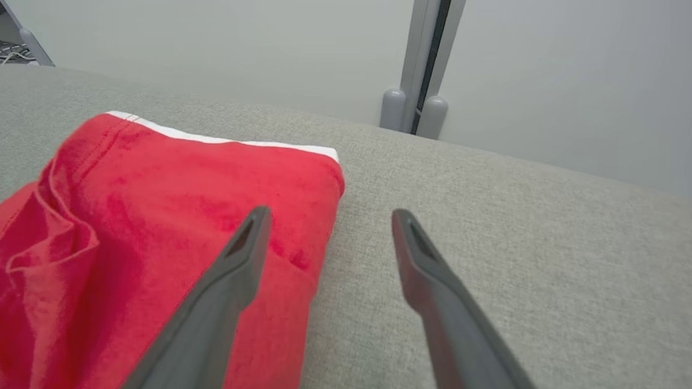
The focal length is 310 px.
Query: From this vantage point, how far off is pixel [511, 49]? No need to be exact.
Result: About 43 centimeters from the camera.
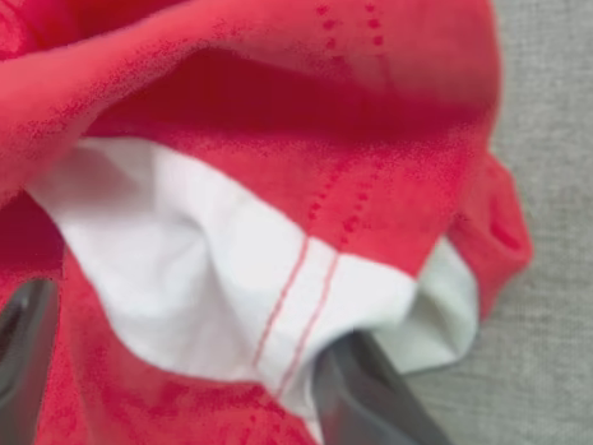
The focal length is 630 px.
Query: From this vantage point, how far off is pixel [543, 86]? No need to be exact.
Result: About 16 centimeters from the camera.
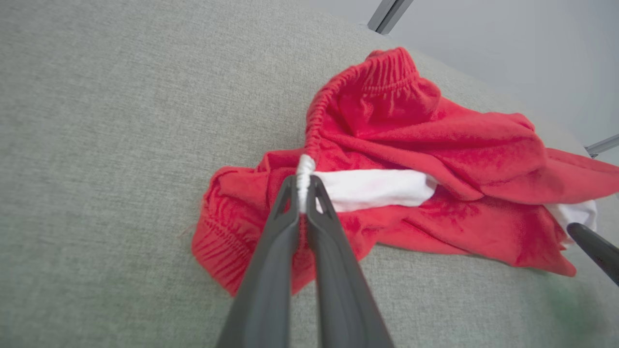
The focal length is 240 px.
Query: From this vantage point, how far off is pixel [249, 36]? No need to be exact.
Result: About 20 centimeters from the camera.
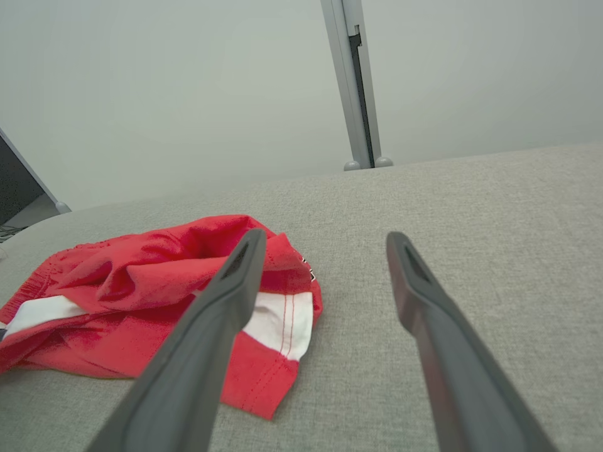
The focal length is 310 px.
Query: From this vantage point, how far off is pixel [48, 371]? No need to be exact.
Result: About 25 centimeters from the camera.
